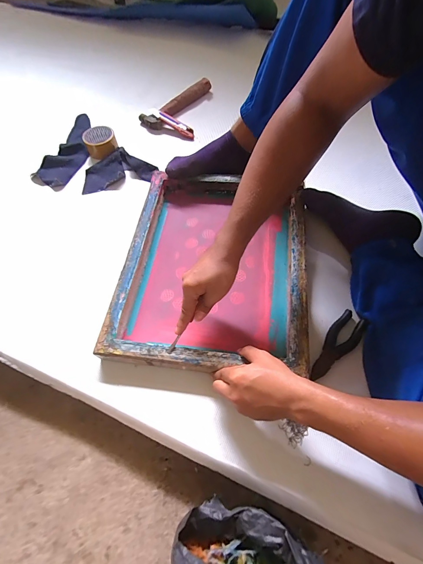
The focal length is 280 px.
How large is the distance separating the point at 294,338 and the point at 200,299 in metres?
0.172

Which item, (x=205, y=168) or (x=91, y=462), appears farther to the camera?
(x=205, y=168)

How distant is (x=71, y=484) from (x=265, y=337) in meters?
0.415

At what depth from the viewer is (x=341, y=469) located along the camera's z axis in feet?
1.323

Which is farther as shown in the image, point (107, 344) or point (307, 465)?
point (107, 344)

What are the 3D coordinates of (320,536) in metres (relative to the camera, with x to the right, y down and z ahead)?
(0.168, 0.392, 0.426)

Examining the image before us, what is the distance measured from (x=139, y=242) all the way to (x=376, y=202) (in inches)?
22.16

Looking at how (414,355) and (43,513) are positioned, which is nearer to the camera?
(414,355)

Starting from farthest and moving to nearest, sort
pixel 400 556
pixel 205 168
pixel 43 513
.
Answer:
1. pixel 205 168
2. pixel 43 513
3. pixel 400 556

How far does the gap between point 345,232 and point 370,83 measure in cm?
29.1

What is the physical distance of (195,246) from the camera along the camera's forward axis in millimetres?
607

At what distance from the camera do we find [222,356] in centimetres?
45.4

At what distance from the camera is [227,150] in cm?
63.0

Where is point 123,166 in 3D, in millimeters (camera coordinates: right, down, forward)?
(-227, -300, 715)

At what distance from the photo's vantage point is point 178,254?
0.600m

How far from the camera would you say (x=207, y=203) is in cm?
65.5

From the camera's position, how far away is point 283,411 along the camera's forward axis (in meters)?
0.374

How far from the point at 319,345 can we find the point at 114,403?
373 mm

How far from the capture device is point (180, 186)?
649 millimetres

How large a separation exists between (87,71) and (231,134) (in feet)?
2.624

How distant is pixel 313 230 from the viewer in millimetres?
593

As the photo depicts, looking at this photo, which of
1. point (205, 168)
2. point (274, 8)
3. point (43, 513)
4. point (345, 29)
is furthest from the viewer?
point (274, 8)

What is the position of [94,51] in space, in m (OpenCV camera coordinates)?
(-0.425, -0.840, 1.007)
